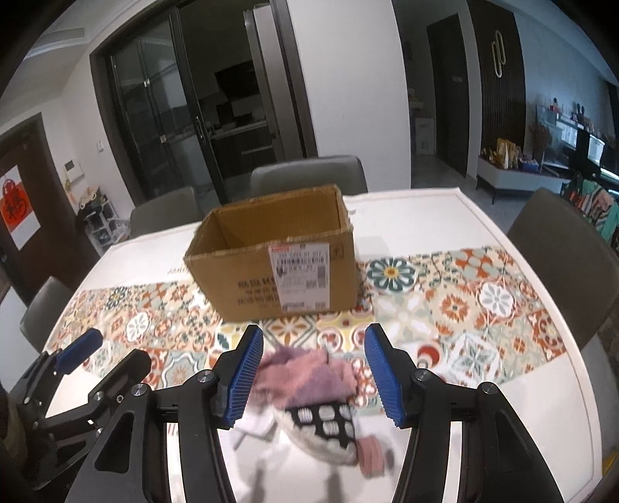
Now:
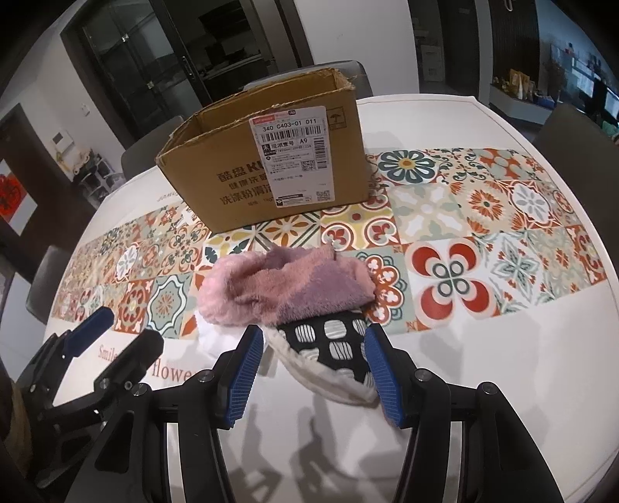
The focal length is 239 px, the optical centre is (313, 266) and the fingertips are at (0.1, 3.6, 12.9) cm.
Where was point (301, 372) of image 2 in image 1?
[301, 440]
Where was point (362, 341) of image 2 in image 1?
[345, 421]
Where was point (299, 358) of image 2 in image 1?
[301, 433]
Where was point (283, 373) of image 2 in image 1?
[286, 442]
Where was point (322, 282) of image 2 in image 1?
[318, 380]
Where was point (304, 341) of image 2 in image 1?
[304, 420]
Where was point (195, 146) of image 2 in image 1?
[221, 259]
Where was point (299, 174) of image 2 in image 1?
[303, 289]
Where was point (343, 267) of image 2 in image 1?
[333, 369]
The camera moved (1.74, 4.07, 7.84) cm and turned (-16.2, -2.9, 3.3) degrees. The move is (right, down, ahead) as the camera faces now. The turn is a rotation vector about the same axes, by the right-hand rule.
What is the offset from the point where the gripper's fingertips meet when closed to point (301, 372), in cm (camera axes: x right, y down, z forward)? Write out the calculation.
Match in image 1: (301, 440)
Lens distortion: significant, but it mostly cancels in the depth
Corrected for the turn = (301, 440) rotated by (16.2, 2.9, -3.3) degrees = (321, 352)
Disparity in x = 321 - 301 = 20 px
Pixels from centre = 321 - 313 = 8 px
Depth = (focal length * move right - pixels from centre * move ahead) / disparity = (239 * 1.74 - 8 * 7.84) / 20 = (415.86 - 62.72) / 20 = 353.14 / 20 = 17.7 cm
Right of the camera ~ -0.9 cm
Down from the camera ~ 8.3 cm
From the fingertips = (right, down, depth) - fingertips = (-0.9, 8.3, 17.7) - (0.1, 3.6, 12.9) = (-1.0, 4.7, 4.8) cm
Is that point where the fingertips would close? no
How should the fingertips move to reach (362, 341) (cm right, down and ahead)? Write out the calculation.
Match in image 1: (345, 421)
Lens distortion: too large to triangulate
Estimated depth ~ 17.8 cm
Right of the camera ~ 3.9 cm
Down from the camera ~ 5.8 cm
From the fingertips = (right, down, depth) - fingertips = (3.9, 5.8, 17.8) - (0.1, 3.6, 12.9) = (3.8, 2.2, 4.9) cm
Is that point where the fingertips would close? no
